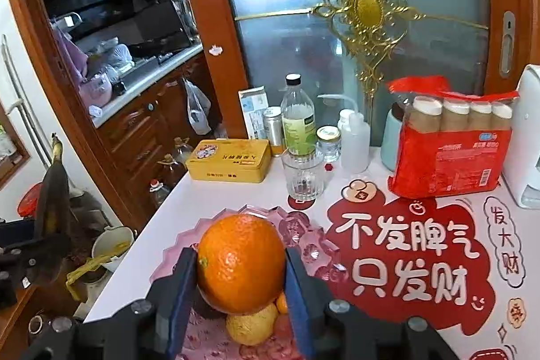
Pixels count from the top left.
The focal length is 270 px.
If someone assumed the plastic bottle near <298, 107> was exactly as large as the small orange near <241, 249>, would they underestimate or overestimate the size of the plastic bottle near <298, 107>?
A. underestimate B. overestimate
=> A
Suppose the robot's fingers can barely span the plastic bottle near <298, 107>. Would they span the small orange near <241, 249>?
A. yes B. no
=> A
Suppose someone insists the small orange near <241, 249> is not farther from the camera than the plastic bottle near <298, 107>. Are they wrong or right?
A. right B. wrong
=> A
If the two objects were actually the same size, which would look smaller in the image, the small orange near <241, 249> or the plastic bottle near <298, 107>?
A. the small orange B. the plastic bottle
=> B
